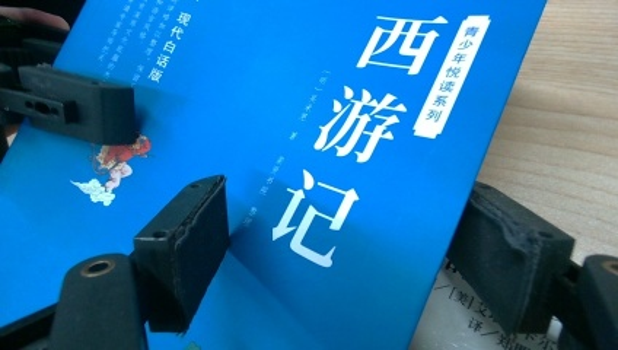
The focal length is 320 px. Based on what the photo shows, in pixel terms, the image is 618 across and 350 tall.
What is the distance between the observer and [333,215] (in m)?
0.10

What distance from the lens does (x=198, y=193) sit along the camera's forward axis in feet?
0.27

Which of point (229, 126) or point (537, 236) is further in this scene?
point (229, 126)

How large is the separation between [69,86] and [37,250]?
7.9 cm

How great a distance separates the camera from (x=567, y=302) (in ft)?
0.20

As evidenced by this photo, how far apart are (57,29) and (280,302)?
7.94 inches

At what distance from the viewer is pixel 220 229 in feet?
0.29

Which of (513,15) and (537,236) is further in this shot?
(513,15)

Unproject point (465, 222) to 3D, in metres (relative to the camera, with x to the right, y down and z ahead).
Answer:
(0.041, 0.012, 0.082)

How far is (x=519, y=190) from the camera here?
115 millimetres

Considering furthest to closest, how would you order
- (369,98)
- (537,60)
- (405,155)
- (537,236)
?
(537,60) → (369,98) → (405,155) → (537,236)

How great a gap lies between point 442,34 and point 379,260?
78 millimetres

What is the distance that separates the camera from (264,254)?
9.2 centimetres

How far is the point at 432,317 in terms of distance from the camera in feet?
0.35

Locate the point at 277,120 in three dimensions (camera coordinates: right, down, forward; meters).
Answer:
(-0.011, -0.021, 0.121)

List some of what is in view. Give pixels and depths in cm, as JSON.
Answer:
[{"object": "blue book", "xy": [314, 110], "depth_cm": 11.6}]

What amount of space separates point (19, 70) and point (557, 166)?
0.23m

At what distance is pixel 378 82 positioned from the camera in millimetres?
109
